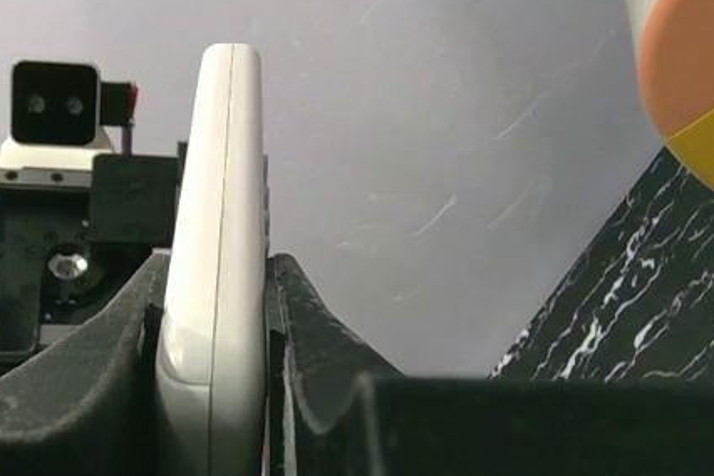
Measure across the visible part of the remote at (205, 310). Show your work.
Actual size ≈ 1.6 cm
Opposite edges: (162, 310), (263, 312)
Size in the image = √((263 − 162)² + (312 − 310)²) = 101 px
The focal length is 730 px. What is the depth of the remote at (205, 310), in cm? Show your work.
Depth = focal length × actual size / size in the image = 730 × 1.6 / 101 = 11.6 cm
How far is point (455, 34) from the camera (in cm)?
73.0
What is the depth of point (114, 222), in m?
0.310
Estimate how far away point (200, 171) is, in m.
0.148
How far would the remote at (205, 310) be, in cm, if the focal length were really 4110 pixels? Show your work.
Depth = focal length × actual size / size in the image = 4110 × 1.6 / 101 = 65.1 cm
